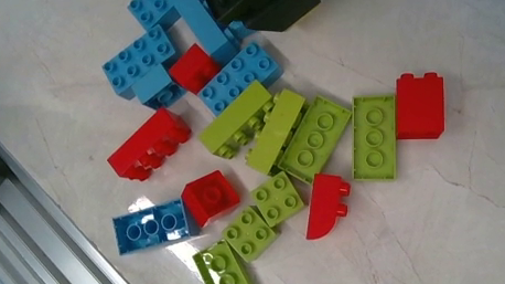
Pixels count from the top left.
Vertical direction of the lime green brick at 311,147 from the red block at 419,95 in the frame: down
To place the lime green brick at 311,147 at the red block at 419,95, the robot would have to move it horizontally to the right in the image.
